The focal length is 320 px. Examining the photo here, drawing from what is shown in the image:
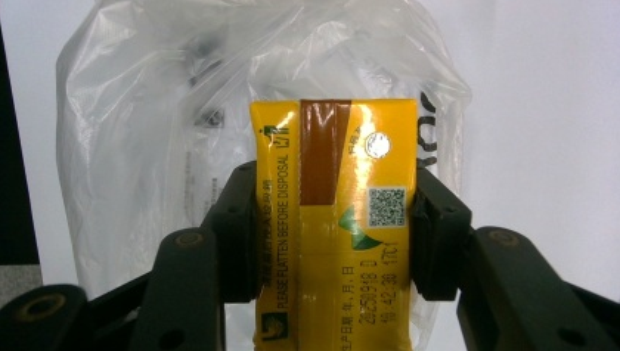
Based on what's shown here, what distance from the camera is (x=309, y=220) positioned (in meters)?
0.080

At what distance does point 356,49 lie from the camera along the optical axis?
223 mm

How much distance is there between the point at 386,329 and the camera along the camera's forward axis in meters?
0.083

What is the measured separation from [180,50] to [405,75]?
15.4 centimetres

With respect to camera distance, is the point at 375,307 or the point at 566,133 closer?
the point at 375,307

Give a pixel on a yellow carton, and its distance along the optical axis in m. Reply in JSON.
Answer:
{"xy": [335, 220], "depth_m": 0.080}

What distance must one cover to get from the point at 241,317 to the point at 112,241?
0.377 feet

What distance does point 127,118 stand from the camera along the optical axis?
18.2 cm

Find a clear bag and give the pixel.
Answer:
(180, 131)

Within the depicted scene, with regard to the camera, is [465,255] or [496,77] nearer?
[465,255]

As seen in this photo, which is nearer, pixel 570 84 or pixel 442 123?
pixel 442 123

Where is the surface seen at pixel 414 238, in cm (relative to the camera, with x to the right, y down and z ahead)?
(2.7, 1.6, 8.2)

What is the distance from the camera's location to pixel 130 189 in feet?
0.759

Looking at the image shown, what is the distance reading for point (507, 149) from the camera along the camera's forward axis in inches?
9.95

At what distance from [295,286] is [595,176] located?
0.296 m

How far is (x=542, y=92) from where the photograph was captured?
247mm

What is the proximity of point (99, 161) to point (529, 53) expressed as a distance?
303 millimetres

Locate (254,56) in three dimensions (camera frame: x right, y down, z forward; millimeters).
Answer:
(-34, -72, 194)

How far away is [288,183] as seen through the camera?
0.081 meters
